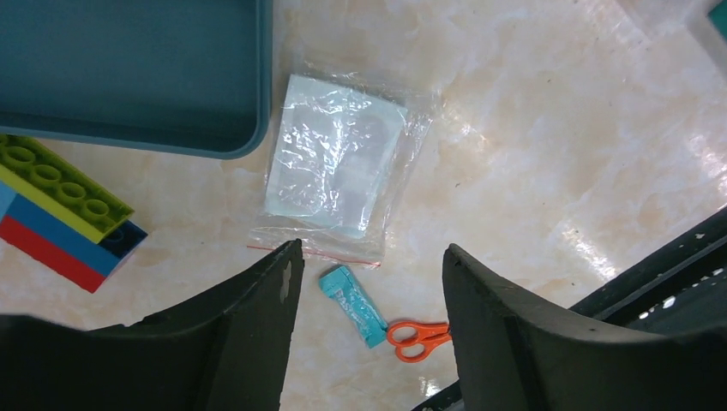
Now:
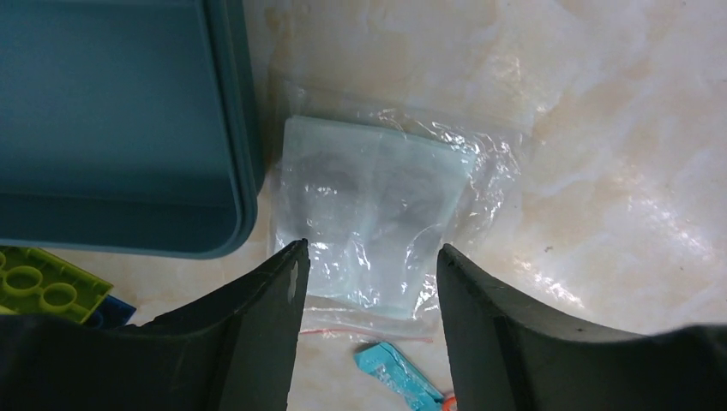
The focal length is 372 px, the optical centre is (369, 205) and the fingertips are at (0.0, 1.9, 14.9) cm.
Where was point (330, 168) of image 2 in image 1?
[316, 111]
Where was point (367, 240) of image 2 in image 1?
[335, 169]
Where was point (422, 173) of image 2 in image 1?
[374, 119]
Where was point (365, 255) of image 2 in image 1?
[333, 182]
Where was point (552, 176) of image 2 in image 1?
[456, 129]
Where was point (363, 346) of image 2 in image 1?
[327, 270]
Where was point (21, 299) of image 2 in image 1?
[69, 205]
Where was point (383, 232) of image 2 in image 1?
[347, 163]
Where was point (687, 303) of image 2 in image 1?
[552, 233]
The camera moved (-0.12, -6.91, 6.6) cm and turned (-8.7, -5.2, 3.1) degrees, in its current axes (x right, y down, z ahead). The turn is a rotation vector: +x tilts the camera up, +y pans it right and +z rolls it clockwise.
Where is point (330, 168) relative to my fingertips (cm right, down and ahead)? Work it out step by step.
Same point in image 1: (316, 111)
Lens distortion: small
With the camera's turn undone = (316, 111) rotated by (8.7, 5.2, -3.1) degrees = (342, 52)
Parallax in y = 52 - 168 = -116 px
Pixels from centre = 52 - 205 = -153 px
Depth = (focal length * move down - pixels from centre * move ahead) / parallax = (372 * (-6.91) - (-153) * 6.6) / (-116) = (-2570.52 - (-1009.8)) / (-116) = -1560.72 / (-116) = 13.5 cm
Right of the camera = (x - centre x) * depth / focal length = (330 - 369) * 13.5 / 372 = -1.4 cm
Down from the camera = (y - centre y) * depth / focal length = (168 - 205) * 13.5 / 372 = -1.3 cm
Offset = (right, down, depth) - fingertips = (-1.4, -1.3, 13.5) - (0.0, 1.9, 14.9) = (-1.4, -3.2, -1.4) cm
Between the fingers? no
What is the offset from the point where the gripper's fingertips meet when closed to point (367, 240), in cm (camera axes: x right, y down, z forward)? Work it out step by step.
Same point in image 1: (335, 169)
Lens distortion: small
With the camera's turn undone = (335, 169) rotated by (8.7, 5.2, -3.1) degrees = (365, 112)
Parallax in y = 112 - 240 = -128 px
Pixels from centre = 112 - 205 = -93 px
Depth = (focal length * move down - pixels from centre * move ahead) / parallax = (372 * (-6.91) - (-93) * 6.6) / (-128) = (-2570.52 - (-613.8)) / (-128) = -1956.72 / (-128) = 15.3 cm
Right of the camera = (x - centre x) * depth / focal length = (367 - 369) * 15.3 / 372 = -0.1 cm
Down from the camera = (y - centre y) * depth / focal length = (240 - 205) * 15.3 / 372 = 1.4 cm
Offset = (right, down, depth) - fingertips = (-0.1, 1.4, 15.3) - (0.0, 1.9, 14.9) = (-0.1, -0.5, 0.4) cm
Between the fingers? maybe
